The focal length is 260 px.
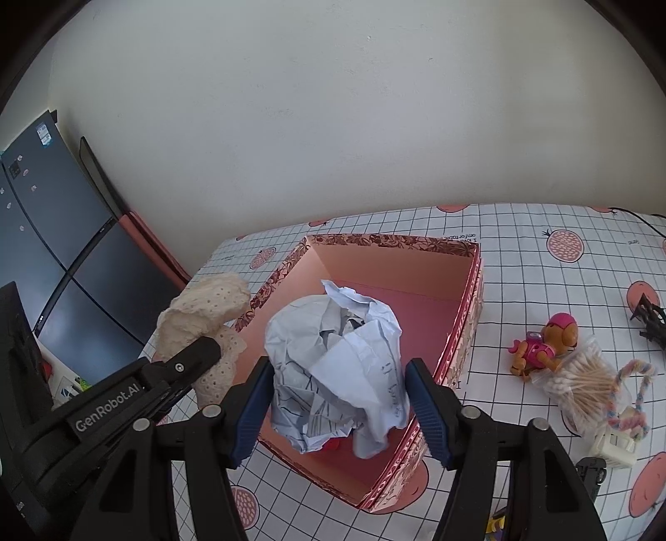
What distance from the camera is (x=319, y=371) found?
3.44 inches

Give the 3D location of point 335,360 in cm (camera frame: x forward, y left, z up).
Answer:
(9.0, -0.1, -2.8)

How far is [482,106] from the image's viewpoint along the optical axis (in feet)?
0.949

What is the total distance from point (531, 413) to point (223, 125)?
0.756m

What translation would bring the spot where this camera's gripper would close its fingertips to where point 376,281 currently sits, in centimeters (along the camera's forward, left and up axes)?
(21.8, -5.9, 3.8)

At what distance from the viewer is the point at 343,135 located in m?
0.430

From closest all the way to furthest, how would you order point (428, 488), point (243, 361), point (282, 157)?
point (428, 488) < point (243, 361) < point (282, 157)

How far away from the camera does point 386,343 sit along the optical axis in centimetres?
10.1

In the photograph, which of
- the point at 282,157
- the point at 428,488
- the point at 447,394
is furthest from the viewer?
the point at 282,157

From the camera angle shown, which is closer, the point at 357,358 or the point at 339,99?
the point at 357,358

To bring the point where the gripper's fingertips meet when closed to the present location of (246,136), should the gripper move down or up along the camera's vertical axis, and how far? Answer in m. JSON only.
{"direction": "up", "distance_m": 0.377}

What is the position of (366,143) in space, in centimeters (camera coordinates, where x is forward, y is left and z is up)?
(42.5, -6.2, 25.8)

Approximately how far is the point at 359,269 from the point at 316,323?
0.250 meters

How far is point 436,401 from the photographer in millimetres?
75

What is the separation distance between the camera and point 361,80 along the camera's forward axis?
335 mm

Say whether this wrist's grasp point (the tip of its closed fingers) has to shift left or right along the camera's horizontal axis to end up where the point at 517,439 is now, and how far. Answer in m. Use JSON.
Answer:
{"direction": "right", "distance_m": 0.057}

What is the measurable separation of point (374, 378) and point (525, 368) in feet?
0.681

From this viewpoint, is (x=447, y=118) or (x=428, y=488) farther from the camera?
(x=447, y=118)

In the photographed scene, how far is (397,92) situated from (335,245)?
287 mm

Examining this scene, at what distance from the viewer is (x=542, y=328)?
0.211 metres

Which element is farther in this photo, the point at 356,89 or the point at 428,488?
the point at 356,89

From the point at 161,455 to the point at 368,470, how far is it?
0.213 meters

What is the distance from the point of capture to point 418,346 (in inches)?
10.66

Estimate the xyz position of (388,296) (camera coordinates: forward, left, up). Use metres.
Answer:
(0.337, -0.074, -0.019)

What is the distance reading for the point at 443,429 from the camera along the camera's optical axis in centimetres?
6.4

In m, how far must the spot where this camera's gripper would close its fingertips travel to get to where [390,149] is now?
0.413

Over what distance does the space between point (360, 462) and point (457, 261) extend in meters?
0.233
